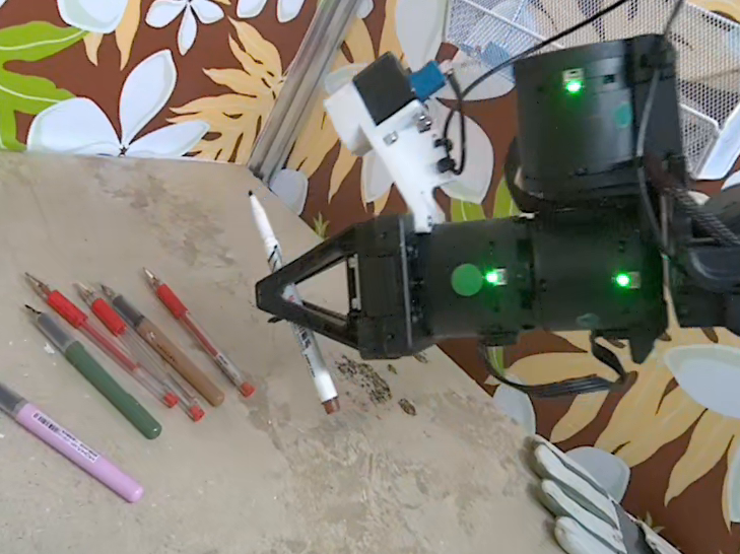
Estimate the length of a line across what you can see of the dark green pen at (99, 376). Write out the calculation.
Actual size: about 12.3 cm
Edges: (28, 305), (158, 435)
Apparent size = sqrt((158 - 28)^2 + (435 - 305)^2) = 184 px
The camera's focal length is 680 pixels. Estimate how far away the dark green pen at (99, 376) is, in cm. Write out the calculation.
Distance = focal length * actual size / apparent size = 680 * 12.3 / 184 = 45.5 cm
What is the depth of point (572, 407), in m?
0.738
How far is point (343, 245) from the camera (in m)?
0.356
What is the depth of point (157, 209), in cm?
65.8
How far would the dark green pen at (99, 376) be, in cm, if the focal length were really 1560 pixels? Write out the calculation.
Distance = focal length * actual size / apparent size = 1560 * 12.3 / 184 = 104.3 cm
